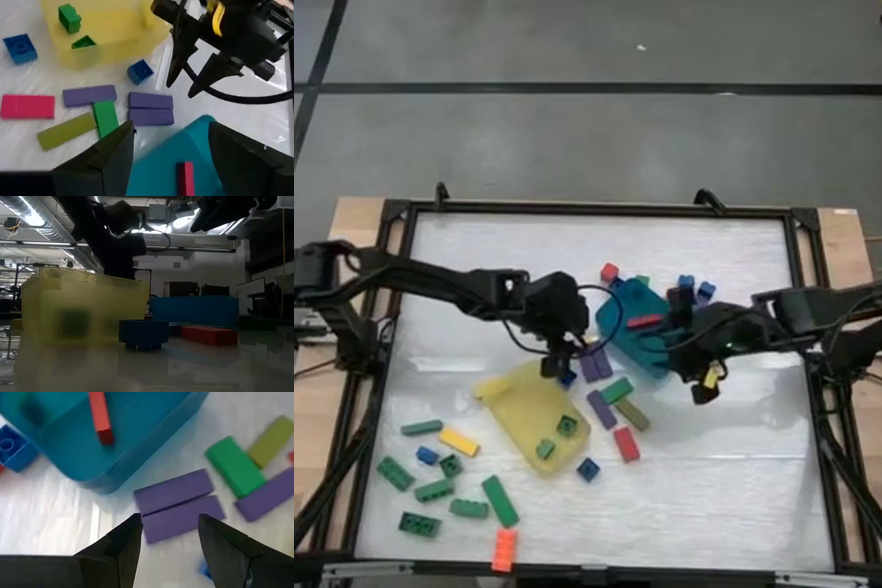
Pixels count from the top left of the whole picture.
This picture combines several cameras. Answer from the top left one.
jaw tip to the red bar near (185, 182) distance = 208 millimetres
